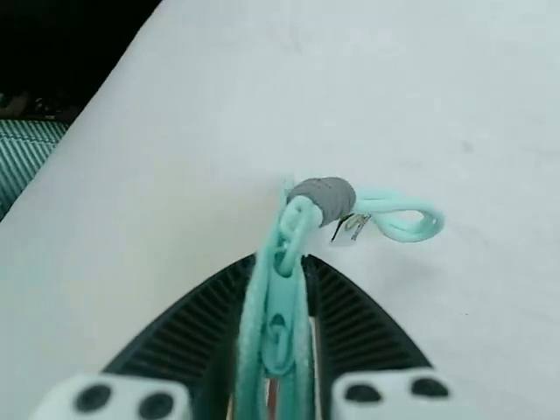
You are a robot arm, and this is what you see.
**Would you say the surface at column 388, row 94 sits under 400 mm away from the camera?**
Yes

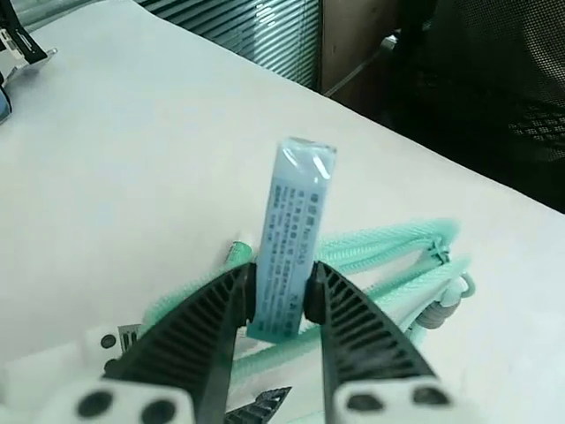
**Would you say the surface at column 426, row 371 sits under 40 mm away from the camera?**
No

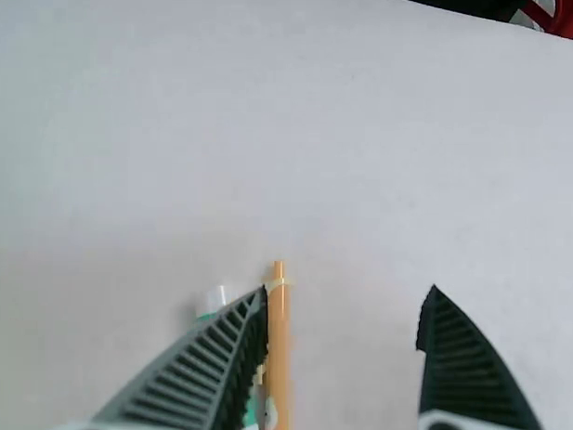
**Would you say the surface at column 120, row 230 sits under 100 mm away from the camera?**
No

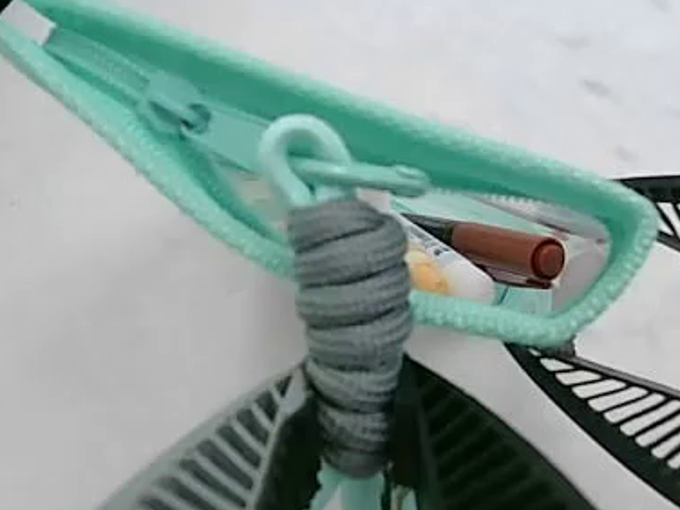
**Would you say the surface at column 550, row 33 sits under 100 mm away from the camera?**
No

